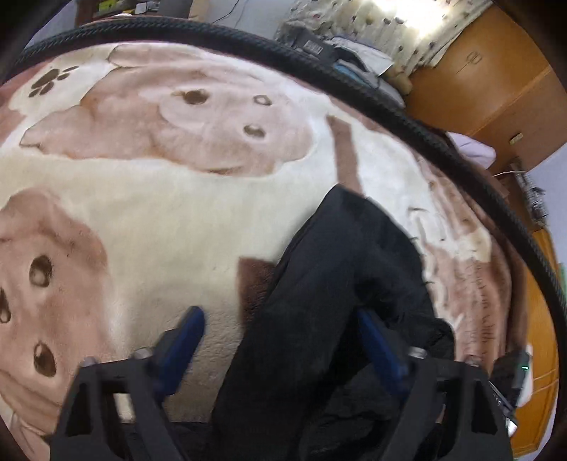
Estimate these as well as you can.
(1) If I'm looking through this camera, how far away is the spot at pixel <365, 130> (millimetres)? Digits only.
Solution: 418
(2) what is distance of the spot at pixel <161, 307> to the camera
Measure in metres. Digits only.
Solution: 0.157
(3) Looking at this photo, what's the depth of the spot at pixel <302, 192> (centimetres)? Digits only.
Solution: 26.6
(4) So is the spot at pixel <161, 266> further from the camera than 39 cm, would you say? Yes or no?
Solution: no
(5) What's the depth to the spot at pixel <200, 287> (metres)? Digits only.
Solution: 0.177
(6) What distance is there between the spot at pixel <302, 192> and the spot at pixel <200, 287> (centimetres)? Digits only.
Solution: 16.6
